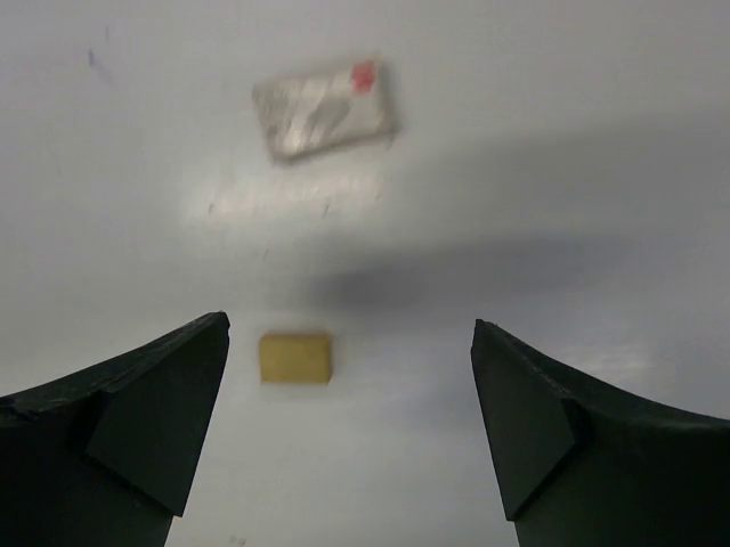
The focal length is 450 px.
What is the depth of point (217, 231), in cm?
20.9
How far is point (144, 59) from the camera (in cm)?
19.8
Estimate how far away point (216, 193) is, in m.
0.206
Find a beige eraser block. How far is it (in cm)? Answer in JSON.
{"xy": [290, 358], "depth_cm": 20.5}
